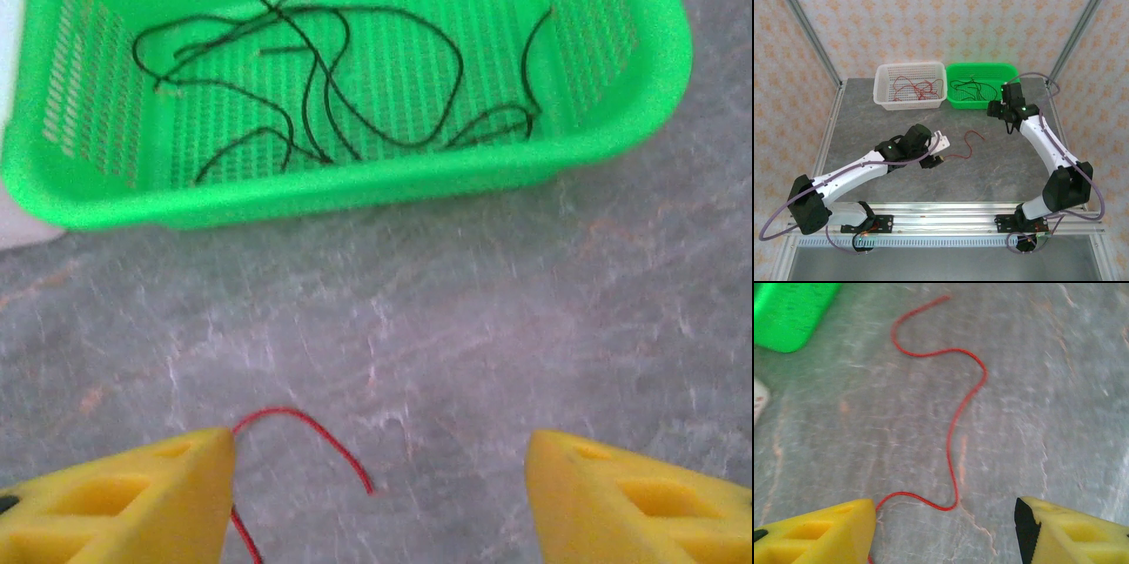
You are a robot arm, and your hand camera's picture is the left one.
**Compute the x-y correction (gripper frame, no approach) needed to point the gripper at the green basket @ (x=352, y=183). Use a full sentence.**
The lateral and vertical move bringing the gripper in line with the green basket @ (x=352, y=183) is 14 millimetres to the left and 16 millimetres up.

**how far ahead of the gripper tips is the green basket @ (x=352, y=183) along its axis
Use a full sentence.**
The fingertips would come level with the green basket @ (x=352, y=183) after a forward move of 151 millimetres.

